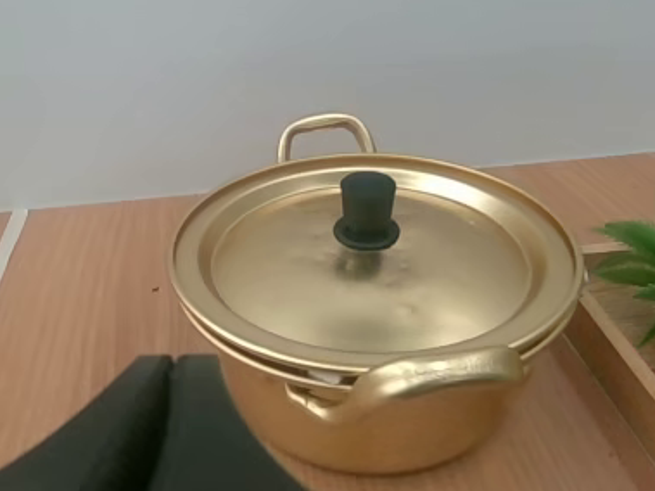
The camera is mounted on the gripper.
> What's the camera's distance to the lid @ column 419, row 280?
Depth: 27.1 cm.
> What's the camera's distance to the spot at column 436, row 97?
Depth: 48.6 cm.
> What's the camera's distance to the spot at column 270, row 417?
Depth: 26.8 cm.
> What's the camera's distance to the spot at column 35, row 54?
Depth: 42.4 cm.
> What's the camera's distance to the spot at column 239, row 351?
Depth: 24.3 cm.
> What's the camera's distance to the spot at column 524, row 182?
Depth: 50.1 cm.
